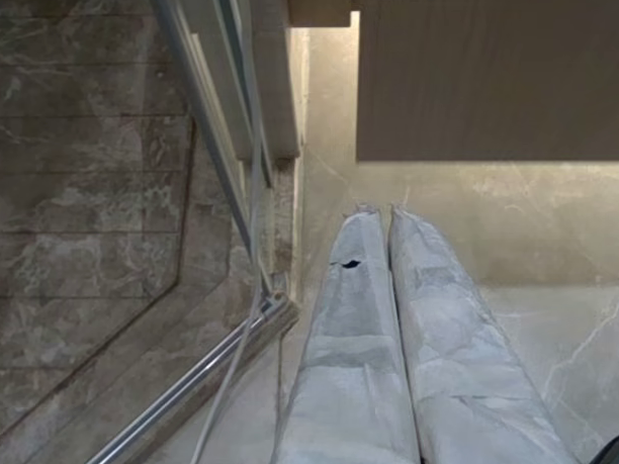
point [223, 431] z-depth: 622 mm.
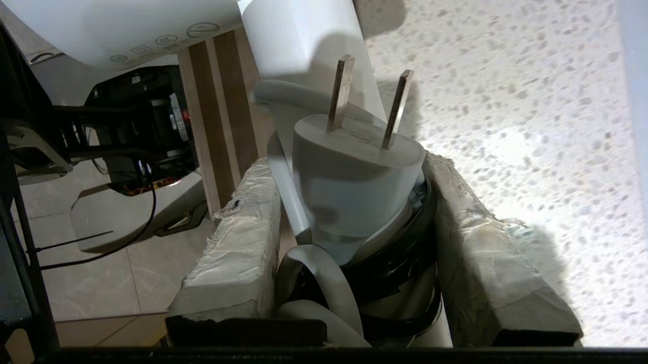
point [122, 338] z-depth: 1014 mm.
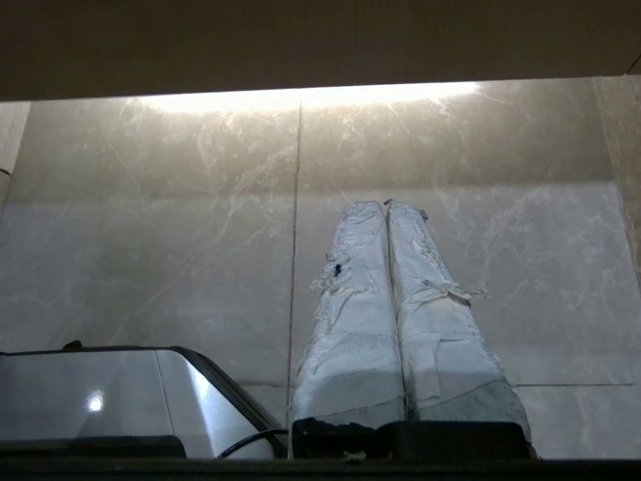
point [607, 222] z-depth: 649 mm.
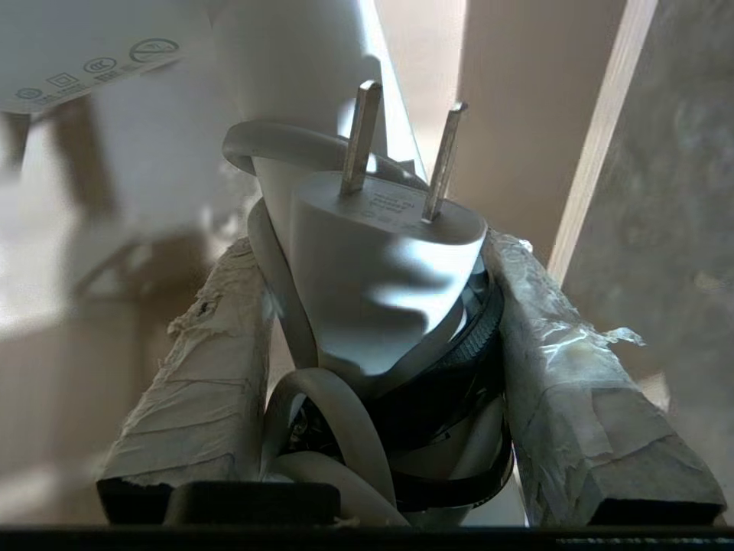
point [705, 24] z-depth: 259 mm.
